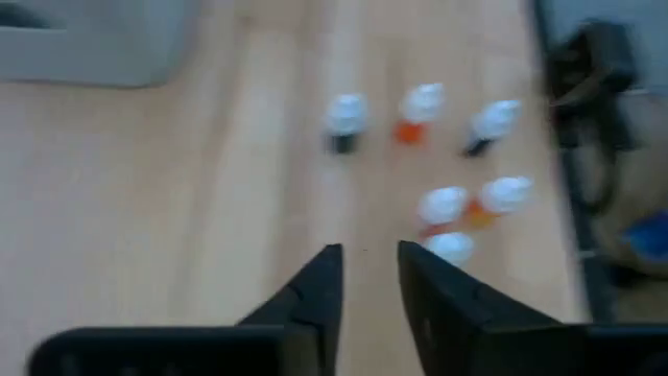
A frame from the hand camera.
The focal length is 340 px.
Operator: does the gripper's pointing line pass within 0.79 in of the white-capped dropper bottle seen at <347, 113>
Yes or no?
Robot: no
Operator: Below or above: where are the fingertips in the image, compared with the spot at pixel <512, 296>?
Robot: above
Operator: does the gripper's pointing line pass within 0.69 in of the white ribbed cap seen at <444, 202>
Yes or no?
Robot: no
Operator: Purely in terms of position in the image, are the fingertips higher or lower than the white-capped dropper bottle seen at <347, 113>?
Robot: lower
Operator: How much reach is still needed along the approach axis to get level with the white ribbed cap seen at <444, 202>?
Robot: 2.4 in
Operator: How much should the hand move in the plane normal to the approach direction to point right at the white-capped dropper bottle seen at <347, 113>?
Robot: 0.2 in to the left / 1.3 in up
